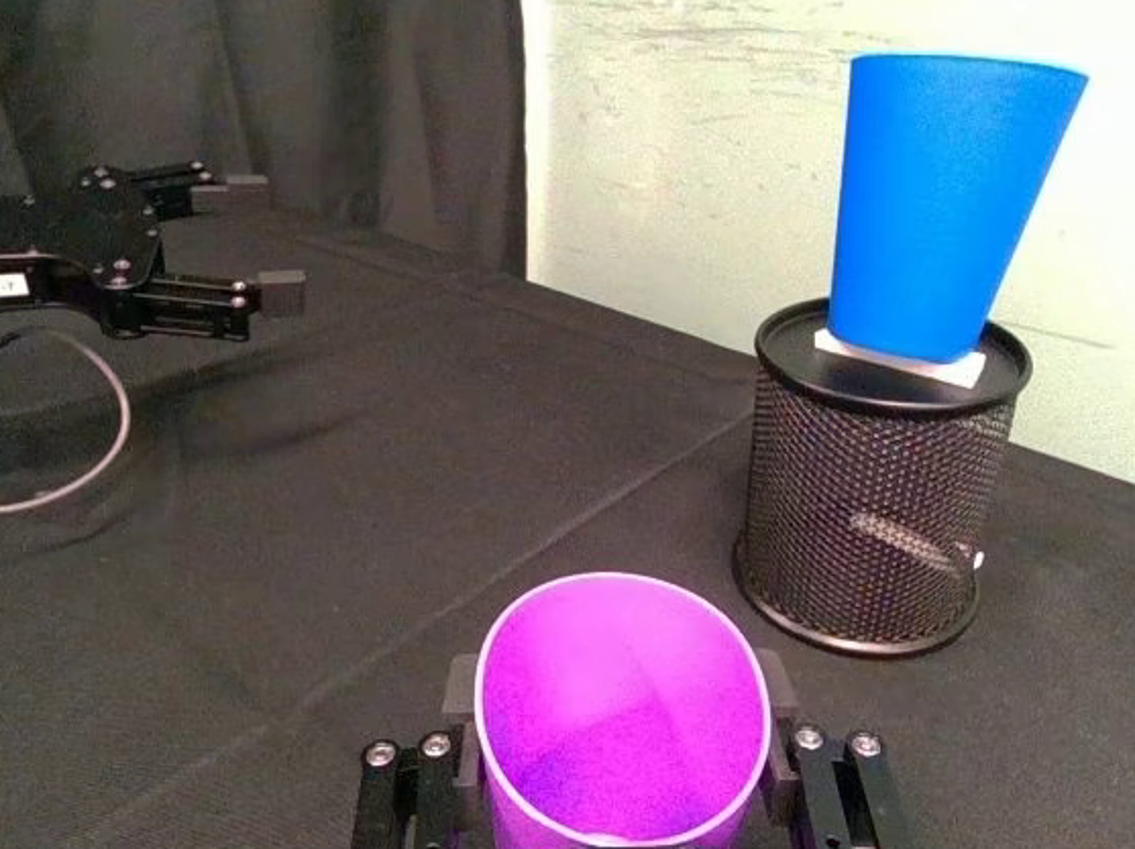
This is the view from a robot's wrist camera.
The scene depth at the purple cup at (x=622, y=697) is 17.0 centimetres.
The actual length of the blue cup at (x=952, y=135) is close to 8.3 centimetres.
From the viewpoint of this photo, the blue cup at (x=952, y=135) is 21.0 centimetres away.
